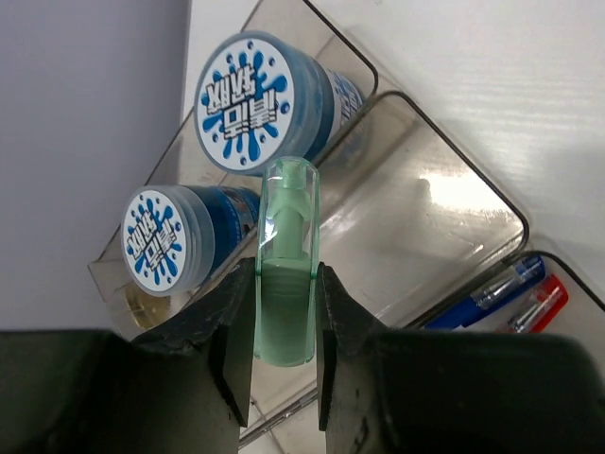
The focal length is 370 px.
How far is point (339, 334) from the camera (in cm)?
7.7
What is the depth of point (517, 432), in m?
0.029
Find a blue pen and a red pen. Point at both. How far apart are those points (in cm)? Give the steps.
Blue pen: pixel (527, 271), depth ≈ 16.7 cm
Red pen: pixel (546, 300), depth ≈ 16.4 cm
Difference in the image plane ≈ 1.4 cm
Depth difference = 16.7 - 16.4 = 0.3 cm
Distance = √(difference in the image plane² + depth difference²) = √(1.4² + 0.3²) = 1.4 cm
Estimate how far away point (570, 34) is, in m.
0.160
